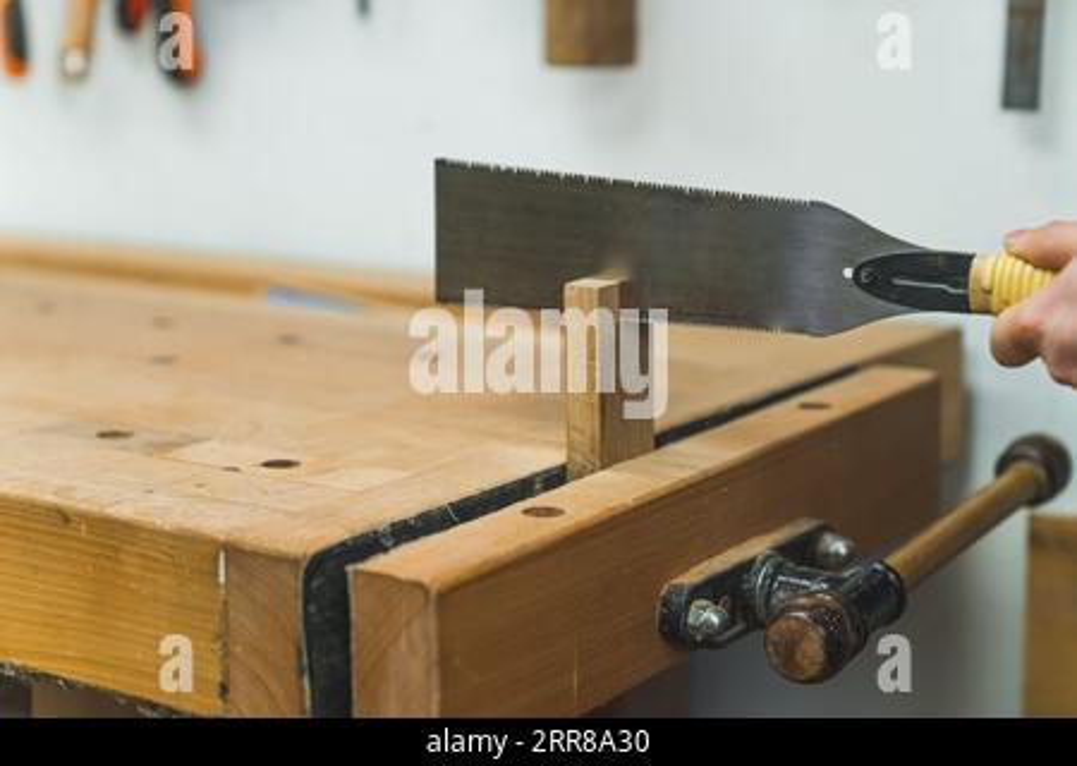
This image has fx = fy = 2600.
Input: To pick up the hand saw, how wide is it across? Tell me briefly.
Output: Roughly 0.08 meters.
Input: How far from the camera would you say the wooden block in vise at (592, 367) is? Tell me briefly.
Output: Around 1.59 meters.
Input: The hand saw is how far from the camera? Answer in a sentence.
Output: The camera is 1.62 meters from the hand saw.
